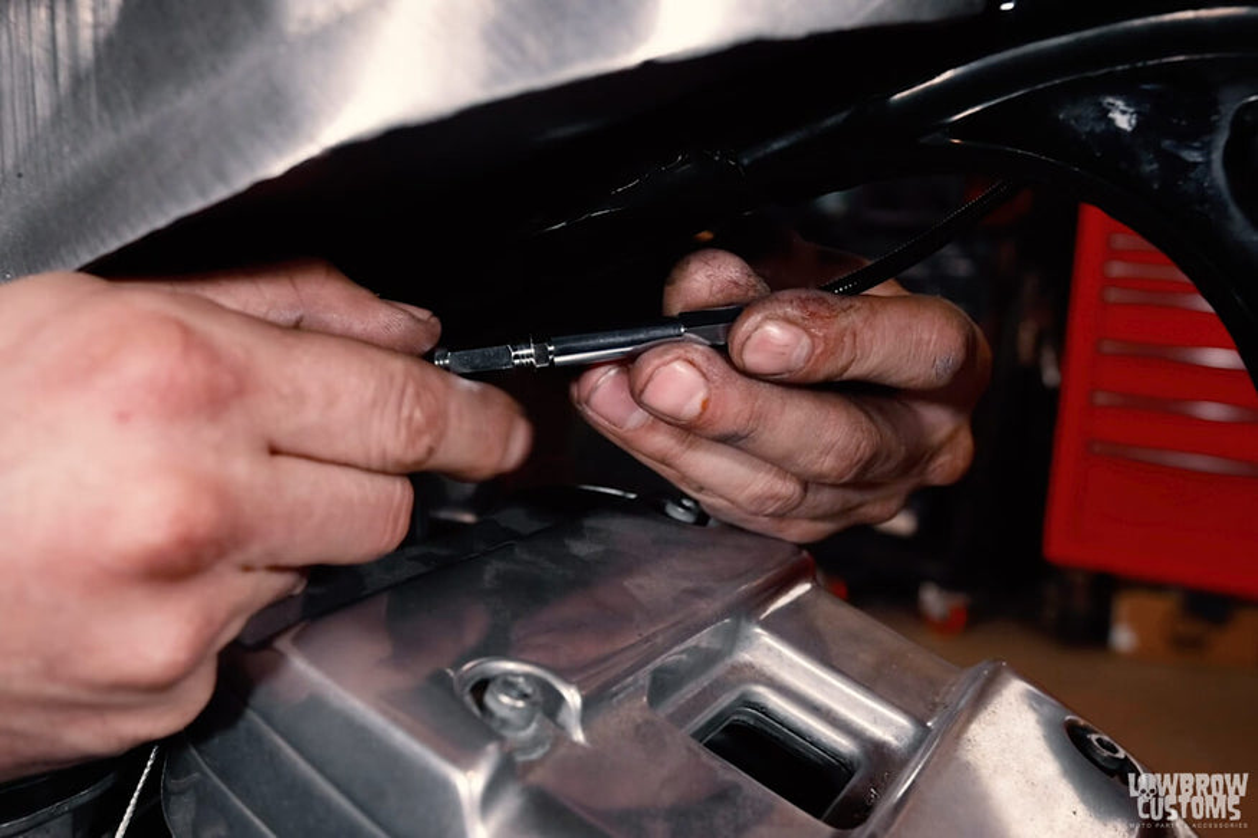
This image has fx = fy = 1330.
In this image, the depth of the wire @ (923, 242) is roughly 314 mm.
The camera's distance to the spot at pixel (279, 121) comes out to 209 mm.
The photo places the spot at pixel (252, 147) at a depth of 211 mm.
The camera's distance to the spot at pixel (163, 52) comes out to 218 mm.
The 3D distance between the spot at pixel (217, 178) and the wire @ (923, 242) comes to 168 mm.
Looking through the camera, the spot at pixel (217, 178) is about 214 mm away.
